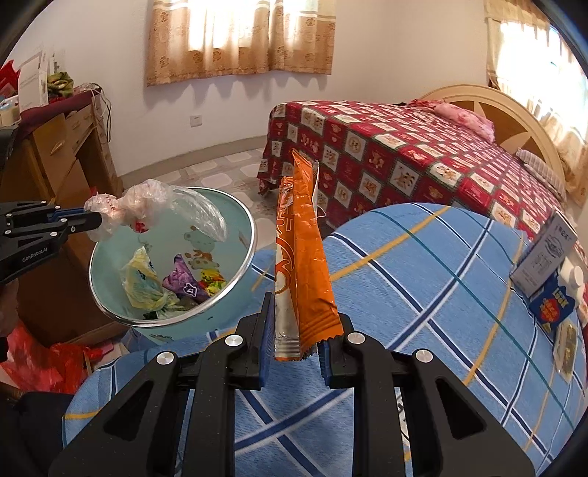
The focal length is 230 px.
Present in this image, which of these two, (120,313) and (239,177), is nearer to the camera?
(120,313)

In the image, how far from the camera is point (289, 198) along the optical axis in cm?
15.1

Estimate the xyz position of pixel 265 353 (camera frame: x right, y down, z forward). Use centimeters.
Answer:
(-0.9, 4.0, 7.3)

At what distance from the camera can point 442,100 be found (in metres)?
1.618

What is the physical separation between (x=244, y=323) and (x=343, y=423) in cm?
10.3

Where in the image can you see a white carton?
(544,253)

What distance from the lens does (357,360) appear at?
0.068 metres

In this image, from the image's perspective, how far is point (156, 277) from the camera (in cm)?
28.5

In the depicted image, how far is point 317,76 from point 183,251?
82.13 inches

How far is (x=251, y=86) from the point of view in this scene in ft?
4.834

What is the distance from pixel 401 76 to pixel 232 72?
1.968 m

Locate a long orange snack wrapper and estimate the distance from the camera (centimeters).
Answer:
[305, 257], 10.8 centimeters

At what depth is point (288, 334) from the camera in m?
0.097

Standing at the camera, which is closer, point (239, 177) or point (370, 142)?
point (370, 142)

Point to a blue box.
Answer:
(552, 304)

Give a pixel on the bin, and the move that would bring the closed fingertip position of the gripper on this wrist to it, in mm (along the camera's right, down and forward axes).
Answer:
(235, 224), offset (-80, -59, 184)

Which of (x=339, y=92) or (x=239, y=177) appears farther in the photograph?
(x=339, y=92)

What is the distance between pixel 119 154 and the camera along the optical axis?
1.194 meters

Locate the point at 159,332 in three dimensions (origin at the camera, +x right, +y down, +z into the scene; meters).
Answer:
(-0.120, 0.084, 0.170)

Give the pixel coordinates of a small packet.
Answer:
[566, 344]

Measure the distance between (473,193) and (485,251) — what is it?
0.878ft

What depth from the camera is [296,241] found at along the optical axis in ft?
0.382

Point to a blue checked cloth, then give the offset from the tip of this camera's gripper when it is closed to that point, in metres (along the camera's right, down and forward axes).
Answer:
(422,275), offset (0.136, 0.000, 0.077)
